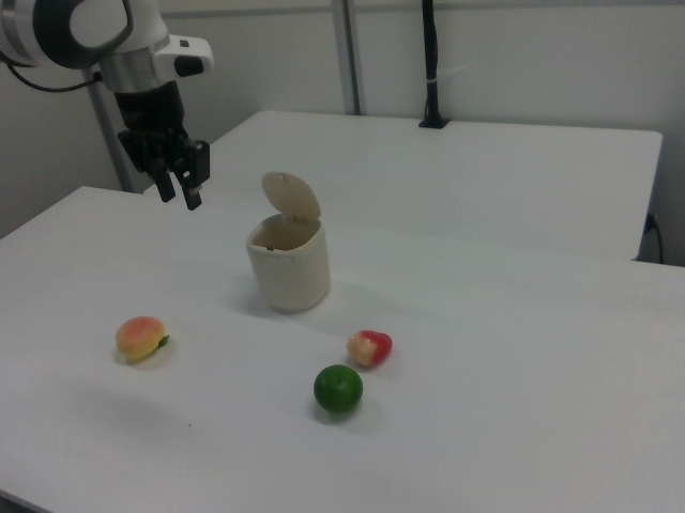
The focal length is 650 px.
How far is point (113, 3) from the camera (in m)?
0.658
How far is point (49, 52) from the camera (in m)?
0.632
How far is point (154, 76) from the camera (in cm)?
74.7
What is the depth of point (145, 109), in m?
0.769
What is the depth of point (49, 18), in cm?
61.5
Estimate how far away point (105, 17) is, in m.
0.652
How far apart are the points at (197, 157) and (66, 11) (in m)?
0.231
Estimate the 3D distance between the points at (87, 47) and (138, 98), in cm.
12.2
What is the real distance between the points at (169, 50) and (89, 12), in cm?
11.7
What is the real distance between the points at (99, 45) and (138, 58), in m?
0.076
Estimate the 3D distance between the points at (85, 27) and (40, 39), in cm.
4.3
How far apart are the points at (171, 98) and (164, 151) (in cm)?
6.9
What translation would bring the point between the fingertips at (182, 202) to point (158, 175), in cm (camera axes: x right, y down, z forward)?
-2.8, -3.5, -1.5
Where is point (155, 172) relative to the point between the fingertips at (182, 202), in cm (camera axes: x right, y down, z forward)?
-3.0, -3.8, -2.4
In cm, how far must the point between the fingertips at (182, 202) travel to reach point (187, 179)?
6.2
